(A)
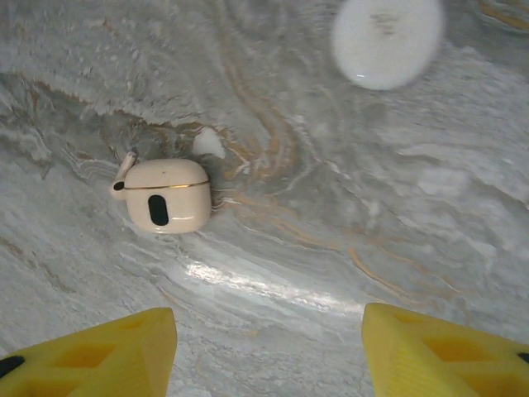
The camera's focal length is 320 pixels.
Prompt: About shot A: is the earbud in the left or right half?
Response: Left.

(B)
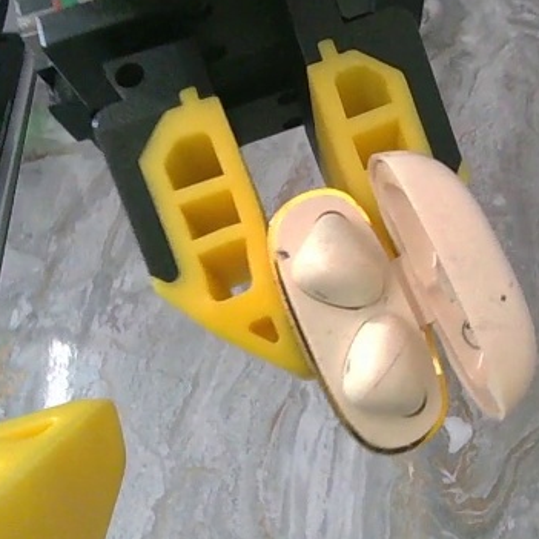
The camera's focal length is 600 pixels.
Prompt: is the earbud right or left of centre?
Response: Right.

